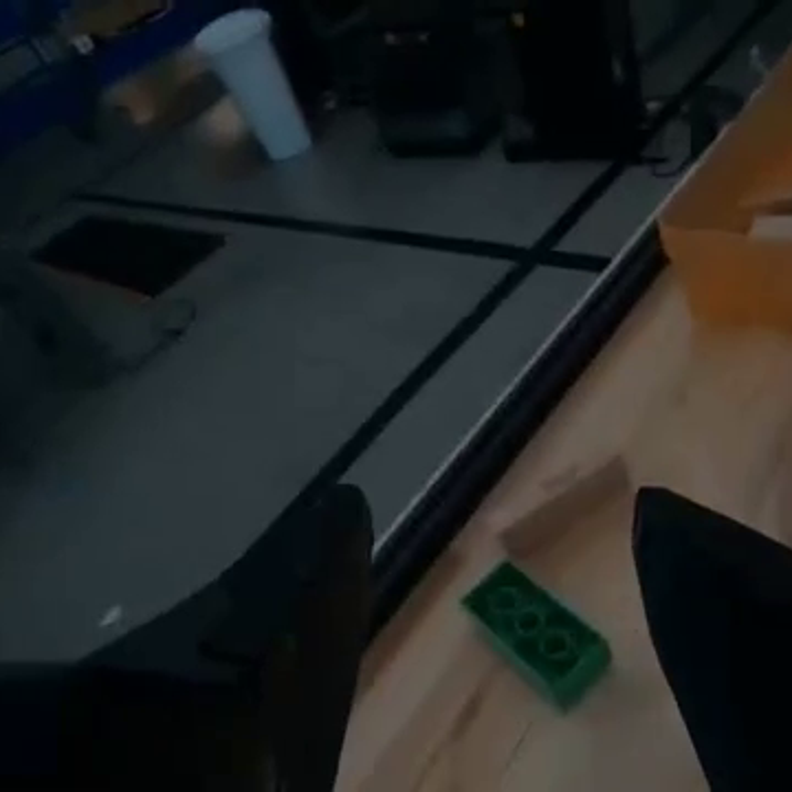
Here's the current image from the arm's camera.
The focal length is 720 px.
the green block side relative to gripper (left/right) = right
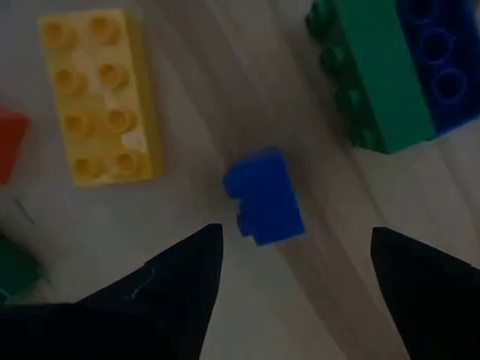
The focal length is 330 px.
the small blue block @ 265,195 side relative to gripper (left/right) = left
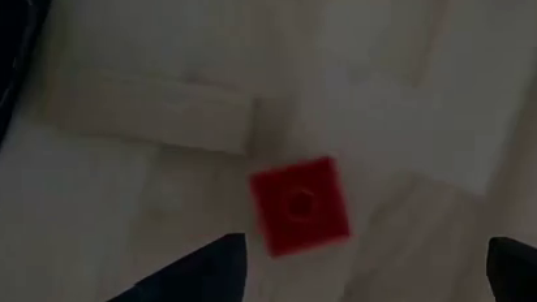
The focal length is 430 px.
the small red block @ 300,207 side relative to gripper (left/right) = left
